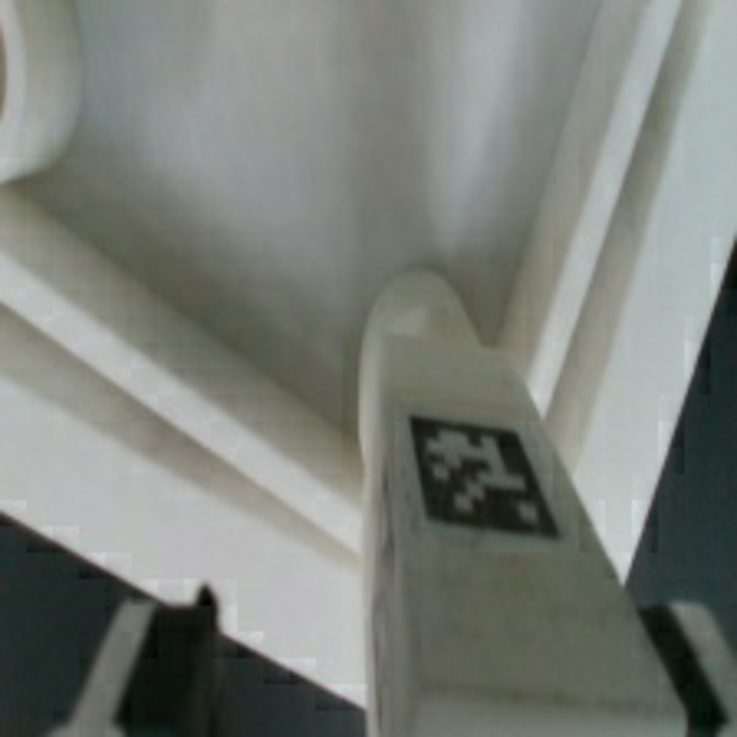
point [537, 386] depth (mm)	123
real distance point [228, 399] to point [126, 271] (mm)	39
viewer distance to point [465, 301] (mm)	147
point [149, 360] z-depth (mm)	118
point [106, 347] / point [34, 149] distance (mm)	29
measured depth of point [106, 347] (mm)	116
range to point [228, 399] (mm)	126
